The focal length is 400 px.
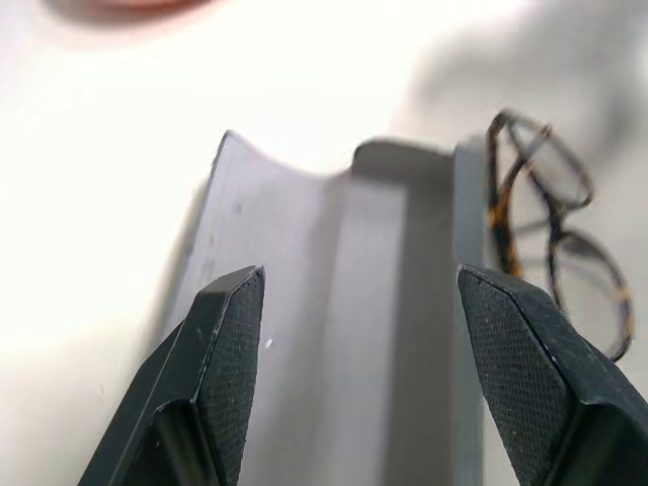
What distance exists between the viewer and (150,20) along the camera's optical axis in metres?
0.296

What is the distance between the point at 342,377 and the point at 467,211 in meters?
0.094

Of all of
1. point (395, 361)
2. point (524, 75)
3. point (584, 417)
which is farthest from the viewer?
point (524, 75)

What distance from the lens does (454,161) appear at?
0.200 meters

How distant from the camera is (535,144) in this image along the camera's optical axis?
20.3cm

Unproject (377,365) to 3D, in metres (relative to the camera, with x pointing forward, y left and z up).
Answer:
(0.167, -0.022, -0.050)

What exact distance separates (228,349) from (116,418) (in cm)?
2.0

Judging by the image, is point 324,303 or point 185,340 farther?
point 324,303

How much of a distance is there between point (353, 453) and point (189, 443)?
109 mm

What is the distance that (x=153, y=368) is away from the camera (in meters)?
0.065

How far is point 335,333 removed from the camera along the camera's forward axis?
17.5cm

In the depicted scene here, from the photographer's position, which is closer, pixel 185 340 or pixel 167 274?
pixel 185 340

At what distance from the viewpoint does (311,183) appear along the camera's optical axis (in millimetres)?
210

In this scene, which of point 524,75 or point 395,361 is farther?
point 524,75

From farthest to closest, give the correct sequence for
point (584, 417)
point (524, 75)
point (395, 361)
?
point (524, 75) > point (395, 361) > point (584, 417)

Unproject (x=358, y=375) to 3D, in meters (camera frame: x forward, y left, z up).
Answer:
(0.166, -0.014, -0.054)

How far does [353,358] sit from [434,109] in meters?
0.143

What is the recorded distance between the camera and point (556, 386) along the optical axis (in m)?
0.061

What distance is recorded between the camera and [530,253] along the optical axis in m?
0.181

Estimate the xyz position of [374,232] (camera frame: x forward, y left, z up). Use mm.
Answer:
(194, -24, 6)

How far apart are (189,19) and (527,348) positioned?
318 millimetres

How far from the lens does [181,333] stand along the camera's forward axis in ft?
0.227

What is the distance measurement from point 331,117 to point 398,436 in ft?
0.547
